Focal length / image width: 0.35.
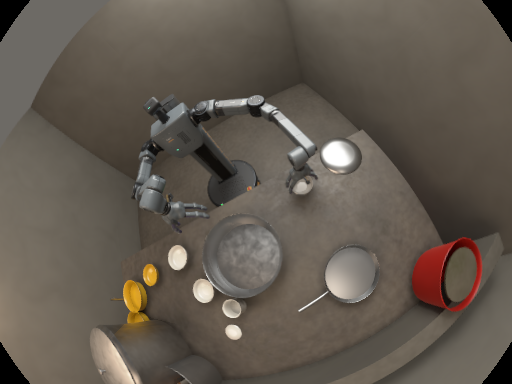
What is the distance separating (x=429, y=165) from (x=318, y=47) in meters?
1.818

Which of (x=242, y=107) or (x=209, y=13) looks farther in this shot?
(x=209, y=13)

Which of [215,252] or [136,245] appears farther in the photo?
[136,245]

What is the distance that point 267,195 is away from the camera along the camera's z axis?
115.6cm

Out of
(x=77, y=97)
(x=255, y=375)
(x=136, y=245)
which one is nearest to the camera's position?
(x=255, y=375)

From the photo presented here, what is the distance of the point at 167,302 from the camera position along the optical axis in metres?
1.059

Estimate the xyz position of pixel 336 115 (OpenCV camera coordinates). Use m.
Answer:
(1.122, -1.066, 2.160)

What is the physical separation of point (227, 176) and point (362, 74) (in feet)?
5.970

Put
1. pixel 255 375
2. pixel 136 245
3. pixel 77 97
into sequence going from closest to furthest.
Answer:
pixel 255 375 → pixel 77 97 → pixel 136 245

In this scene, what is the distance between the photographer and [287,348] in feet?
2.421

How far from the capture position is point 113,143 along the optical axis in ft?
6.914

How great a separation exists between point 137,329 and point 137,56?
8.695 feet

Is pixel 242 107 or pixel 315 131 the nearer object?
pixel 242 107

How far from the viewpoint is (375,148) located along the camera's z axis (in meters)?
1.035

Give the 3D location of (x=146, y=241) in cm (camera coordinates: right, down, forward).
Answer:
(-169.7, 76.7, 233.6)

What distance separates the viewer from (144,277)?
3.753ft

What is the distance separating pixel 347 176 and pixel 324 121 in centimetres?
147.4

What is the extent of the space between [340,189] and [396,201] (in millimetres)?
387

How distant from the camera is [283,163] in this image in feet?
6.950

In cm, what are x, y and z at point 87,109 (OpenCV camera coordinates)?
(-229.3, -112.3, 146.2)

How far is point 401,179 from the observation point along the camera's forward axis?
0.898 m

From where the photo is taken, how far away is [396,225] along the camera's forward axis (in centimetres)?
81.8

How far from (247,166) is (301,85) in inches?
74.26
